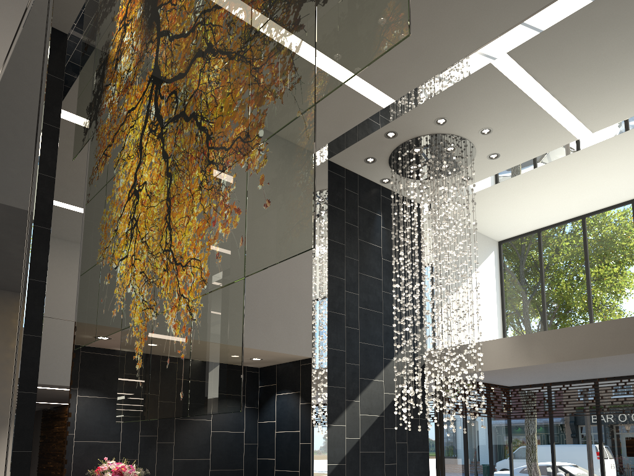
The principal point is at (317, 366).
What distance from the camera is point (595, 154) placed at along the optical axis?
8.06 metres

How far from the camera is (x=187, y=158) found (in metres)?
2.81

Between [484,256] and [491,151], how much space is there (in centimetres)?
326

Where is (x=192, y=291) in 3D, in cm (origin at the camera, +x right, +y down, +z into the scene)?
(-61, -36, 260)

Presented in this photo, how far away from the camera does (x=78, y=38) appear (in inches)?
230

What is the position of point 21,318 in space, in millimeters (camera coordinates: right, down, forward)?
(-676, -108, 1220)

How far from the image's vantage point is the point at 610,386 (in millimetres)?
9393

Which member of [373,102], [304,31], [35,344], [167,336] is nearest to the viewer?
[304,31]

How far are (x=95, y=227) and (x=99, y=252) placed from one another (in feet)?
0.84

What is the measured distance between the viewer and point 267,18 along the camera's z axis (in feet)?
7.66

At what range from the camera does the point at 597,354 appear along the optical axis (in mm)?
7460

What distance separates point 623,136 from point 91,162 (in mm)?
7218

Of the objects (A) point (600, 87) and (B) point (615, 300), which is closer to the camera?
(A) point (600, 87)

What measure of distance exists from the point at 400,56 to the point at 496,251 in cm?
611

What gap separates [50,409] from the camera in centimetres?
525

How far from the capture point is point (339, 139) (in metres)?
7.73

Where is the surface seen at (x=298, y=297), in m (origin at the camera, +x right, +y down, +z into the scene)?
(-0.26, -0.98, 7.54)

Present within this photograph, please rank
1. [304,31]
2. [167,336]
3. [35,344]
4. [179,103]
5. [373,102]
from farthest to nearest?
1. [373,102]
2. [35,344]
3. [179,103]
4. [167,336]
5. [304,31]

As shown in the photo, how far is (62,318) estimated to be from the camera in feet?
17.8

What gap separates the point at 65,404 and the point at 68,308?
38.7 inches

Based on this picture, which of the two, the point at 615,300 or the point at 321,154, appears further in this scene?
the point at 615,300

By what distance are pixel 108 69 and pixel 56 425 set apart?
3.23 meters
